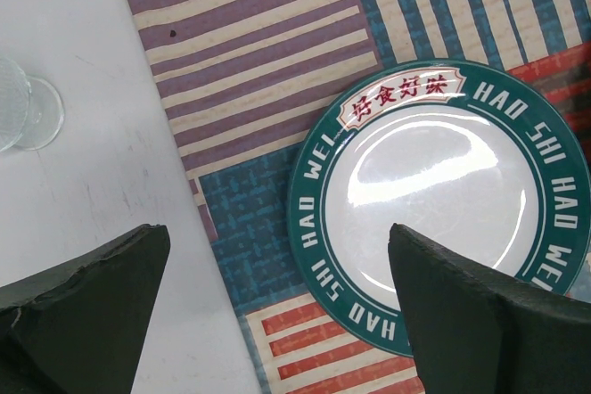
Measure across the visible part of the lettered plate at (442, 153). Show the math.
Actual size ≈ 19.8 cm
Edges: (294, 254), (576, 141)
Size in the image = sqrt((576 - 294)^2 + (254 - 141)^2) = 304 px
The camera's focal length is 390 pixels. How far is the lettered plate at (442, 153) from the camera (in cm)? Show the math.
Distance = focal length * actual size / size in the image = 390 * 19.8 / 304 = 25.4 cm
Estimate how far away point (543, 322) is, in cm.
6.2
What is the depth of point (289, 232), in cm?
25.9
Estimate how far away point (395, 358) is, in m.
0.278
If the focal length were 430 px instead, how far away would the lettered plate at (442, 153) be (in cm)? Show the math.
Distance = focal length * actual size / size in the image = 430 * 19.8 / 304 = 28.0 cm
